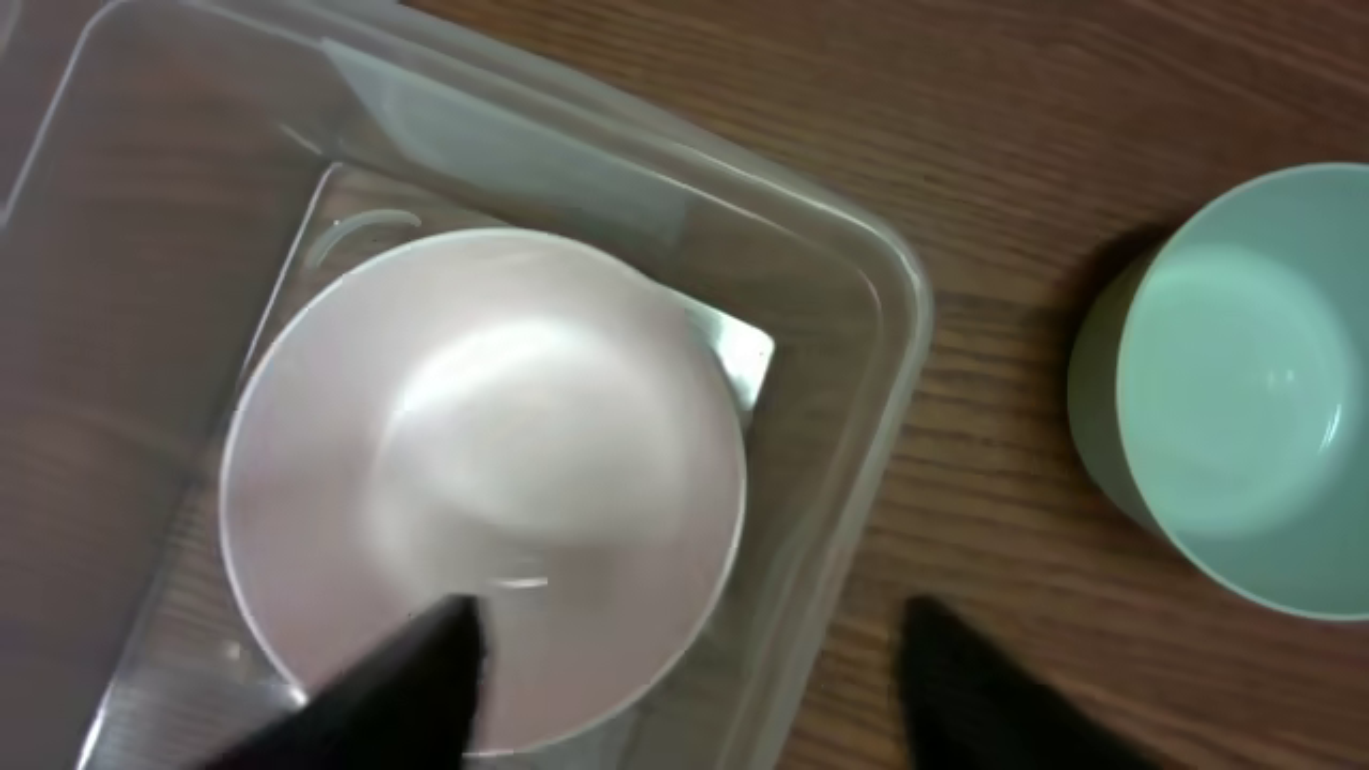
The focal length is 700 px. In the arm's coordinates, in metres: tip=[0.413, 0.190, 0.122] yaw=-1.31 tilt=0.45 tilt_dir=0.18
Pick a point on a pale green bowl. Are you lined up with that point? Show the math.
Pale green bowl: pixel (1239, 407)
Where the gripper would land: (665, 525)
Offset right in the image ≈ 0.189 m
Offset up in the image ≈ 0.031 m
Image right, in the arm's axes = (cos(yaw), sin(yaw)) = (cos(-1.31), sin(-1.31)) = (0.258, -0.966)
Image up, in the arm's axes = (-sin(yaw), cos(yaw)) = (0.966, 0.258)
Move = offset right × image right + offset up × image up = 0.189 × (0.258, -0.966) + 0.031 × (0.966, 0.258) = (0.079, -0.175) m
New position = tip + move = (0.413, 0.190) + (0.079, -0.175) = (0.492, 0.015) m
Length of the move = √(0.079² + (-0.175)²) = 0.192 m
Lined up (within 0.02 m)? 0.192 ≥ 0.02, so no
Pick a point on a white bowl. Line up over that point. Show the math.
White bowl: pixel (482, 493)
Where the gripper would land: (665, 525)
Offset right in the image ≈ -0.045 m
Offset up in the image ≈ 0.008 m
Image right, in the arm's axes = (cos(yaw), sin(yaw)) = (cos(-1.31), sin(-1.31)) = (0.258, -0.966)
Image up, in the arm's axes = (-sin(yaw), cos(yaw)) = (0.966, 0.258)
Move = offset right × image right + offset up × image up = -0.045 × (0.258, -0.966) + 0.008 × (0.966, 0.258) = (-0.004, 0.046) m
New position = tip + move = (0.413, 0.190) + (-0.004, 0.046) = (0.409, 0.236) m
Length of the move = √((-0.004)² + 0.046²) = 0.046 m
Lined up before the move (within 0.02 m)? 0.046 ≥ 0.02, so no
